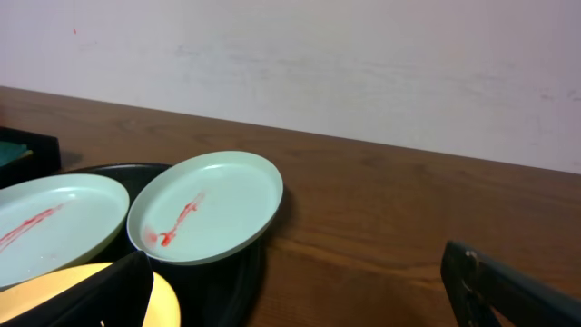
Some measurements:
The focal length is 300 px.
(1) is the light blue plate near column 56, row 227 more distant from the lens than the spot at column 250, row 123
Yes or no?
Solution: no
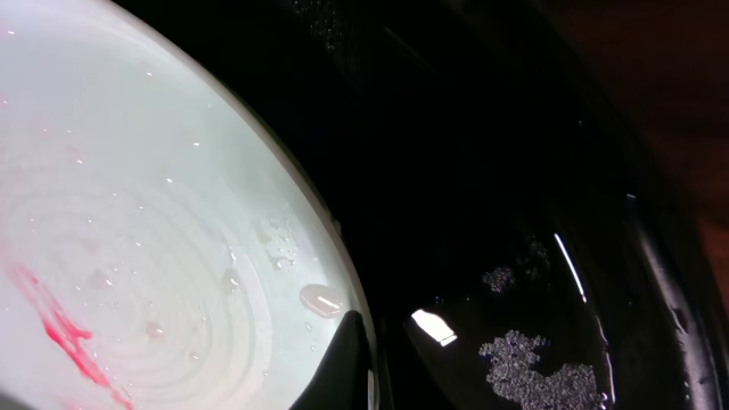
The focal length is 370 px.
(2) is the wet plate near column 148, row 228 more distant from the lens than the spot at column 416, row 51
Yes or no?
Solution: yes
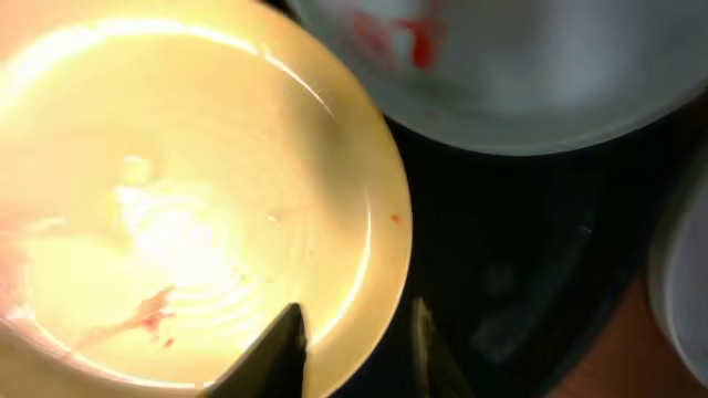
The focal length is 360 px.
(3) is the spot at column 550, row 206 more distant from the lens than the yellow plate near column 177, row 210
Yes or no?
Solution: yes
